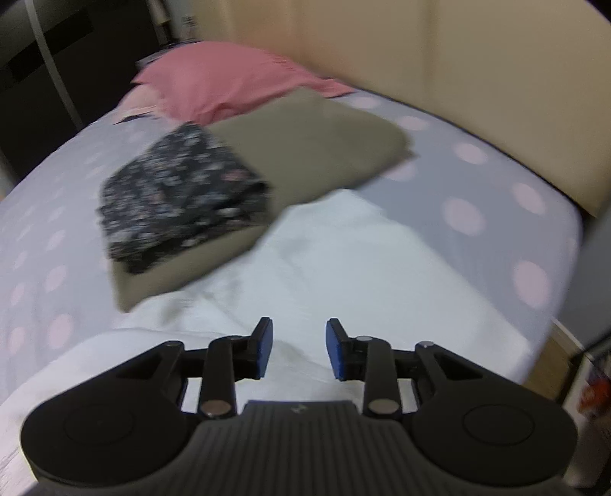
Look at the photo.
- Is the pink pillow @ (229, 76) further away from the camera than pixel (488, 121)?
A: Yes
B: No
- A
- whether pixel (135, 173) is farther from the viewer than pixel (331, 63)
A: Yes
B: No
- B
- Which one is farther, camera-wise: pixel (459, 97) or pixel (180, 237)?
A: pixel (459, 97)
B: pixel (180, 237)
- A
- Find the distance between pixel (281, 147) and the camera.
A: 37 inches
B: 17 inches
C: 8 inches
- B
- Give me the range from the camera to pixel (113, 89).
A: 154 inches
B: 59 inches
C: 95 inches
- B
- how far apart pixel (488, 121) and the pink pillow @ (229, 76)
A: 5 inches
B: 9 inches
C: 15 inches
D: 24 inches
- D
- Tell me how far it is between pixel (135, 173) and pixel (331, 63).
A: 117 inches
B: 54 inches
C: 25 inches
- C
